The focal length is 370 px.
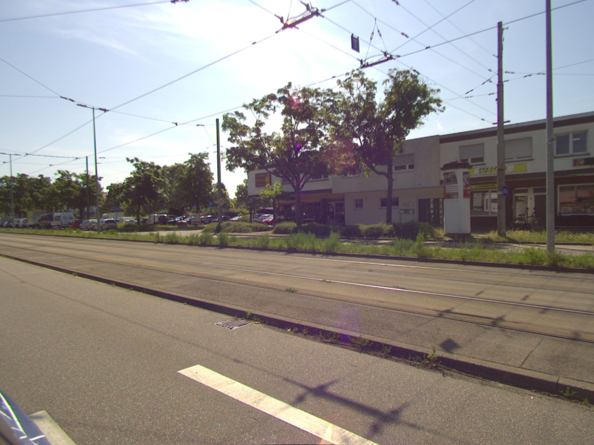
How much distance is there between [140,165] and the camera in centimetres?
4870

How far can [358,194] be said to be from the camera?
3476 cm

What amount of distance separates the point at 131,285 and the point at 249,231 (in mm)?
22728

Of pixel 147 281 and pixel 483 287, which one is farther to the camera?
pixel 147 281

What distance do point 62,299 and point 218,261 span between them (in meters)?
5.47

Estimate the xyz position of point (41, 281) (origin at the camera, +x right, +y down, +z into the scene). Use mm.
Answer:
(-6753, 1519, 9864)

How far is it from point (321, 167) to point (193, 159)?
28175mm

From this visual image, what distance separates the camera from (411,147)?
95.4ft

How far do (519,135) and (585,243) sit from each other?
10.1 m

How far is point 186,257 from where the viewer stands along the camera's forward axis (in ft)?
46.3

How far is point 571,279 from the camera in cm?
772

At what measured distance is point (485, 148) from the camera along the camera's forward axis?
25602 millimetres

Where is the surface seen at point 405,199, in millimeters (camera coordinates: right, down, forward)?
(9316, -1934, 31589)

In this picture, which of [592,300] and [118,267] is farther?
[118,267]

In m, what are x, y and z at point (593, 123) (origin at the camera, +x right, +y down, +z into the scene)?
(17.48, -5.70, 21.63)

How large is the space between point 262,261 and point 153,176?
123 feet

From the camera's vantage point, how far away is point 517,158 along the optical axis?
24.4 metres

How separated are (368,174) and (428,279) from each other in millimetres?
21797

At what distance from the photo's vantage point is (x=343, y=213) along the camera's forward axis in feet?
121

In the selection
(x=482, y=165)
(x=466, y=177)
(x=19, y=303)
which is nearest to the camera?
(x=19, y=303)

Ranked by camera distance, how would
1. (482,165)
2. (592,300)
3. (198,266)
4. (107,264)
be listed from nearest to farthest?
1. (592,300)
2. (198,266)
3. (107,264)
4. (482,165)

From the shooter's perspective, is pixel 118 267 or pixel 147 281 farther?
pixel 118 267

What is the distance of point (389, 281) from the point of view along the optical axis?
816 centimetres
